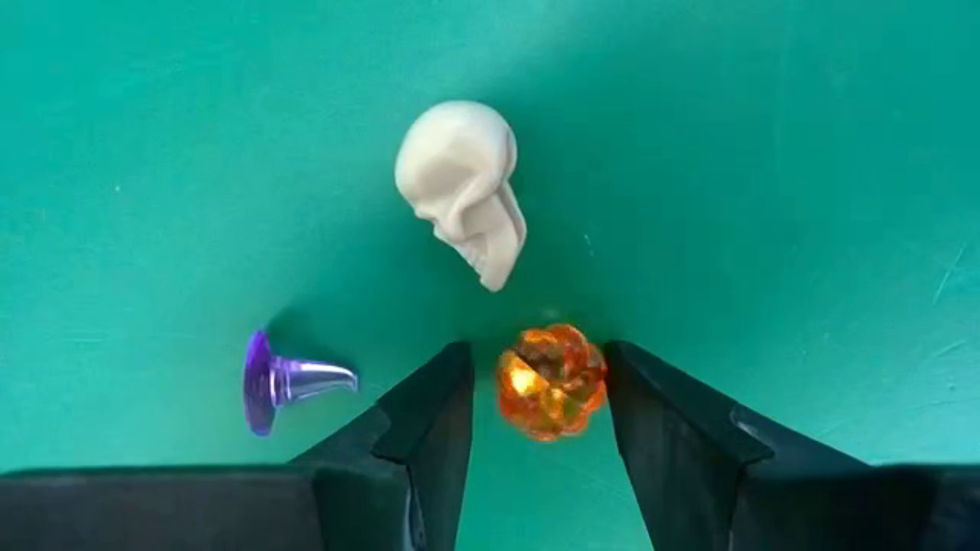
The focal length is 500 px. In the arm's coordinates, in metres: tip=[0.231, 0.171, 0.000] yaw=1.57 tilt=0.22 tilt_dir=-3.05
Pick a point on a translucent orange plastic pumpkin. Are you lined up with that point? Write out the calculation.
Translucent orange plastic pumpkin: pixel (547, 380)
Going straight down, the gripper lands at: (540, 366)
Error right in the image ≈ 0.001 m
Error up in the image ≈ 0.000 m
Image right, in the arm's axes = (cos(yaw), sin(yaw)) = (cos(1.57), sin(1.57)) = (0.001, 1.000)
Image up, in the arm's axes = (-sin(yaw), cos(yaw)) = (-1.000, 0.001)
Move = error right × image right + error up × image up = 0.001 × (0.001, 1.000) + 0.000 × (-1.000, 0.001) = (0.000, 0.001) m
Target = tip + move = (0.231, 0.171) + (0.000, 0.001) = (0.231, 0.172) m
Distance to move = √(0.000² + 0.001²) = 0.001 m
Lined up (within 0.02 m)? 0.001 < 0.02, so yes
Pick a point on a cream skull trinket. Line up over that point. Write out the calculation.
Cream skull trinket: pixel (464, 187)
Going straight down, the gripper lands at: (540, 366)
Error right in the image ≈ -0.015 m
Error up in the image ≈ 0.038 m
Image right, in the arm's axes = (cos(yaw), sin(yaw)) = (cos(1.57), sin(1.57)) = (0.001, 1.000)
Image up, in the arm's axes = (-sin(yaw), cos(yaw)) = (-1.000, 0.001)
Move = error right × image right + error up × image up = -0.015 × (0.001, 1.000) + 0.038 × (-1.000, 0.001) = (-0.038, -0.015) m
Target = tip + move = (0.231, 0.171) + (-0.038, -0.015) = (0.193, 0.156) m
Distance to move = √((-0.038)² + (-0.015)²) = 0.041 m
Lined up before the move (within 0.02 m)? 0.041 ≥ 0.02, so no
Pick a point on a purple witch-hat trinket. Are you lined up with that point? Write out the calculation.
Purple witch-hat trinket: pixel (284, 380)
Going straight down, the gripper lands at: (540, 366)
Error right in the image ≈ -0.054 m
Error up in the image ≈ -0.001 m
Image right, in the arm's axes = (cos(yaw), sin(yaw)) = (cos(1.57), sin(1.57)) = (0.001, 1.000)
Image up, in the arm's axes = (-sin(yaw), cos(yaw)) = (-1.000, 0.001)
Move = error right × image right + error up × image up = -0.054 × (0.001, 1.000) + (-0.001) × (-1.000, 0.001) = (0.001, -0.054) m
Target = tip + move = (0.231, 0.171) + (0.001, -0.054) = (0.232, 0.117) m
Distance to move = √(0.001² + (-0.054)²) = 0.054 m
Lined up (within 0.02 m)? 0.054 ≥ 0.02, so no
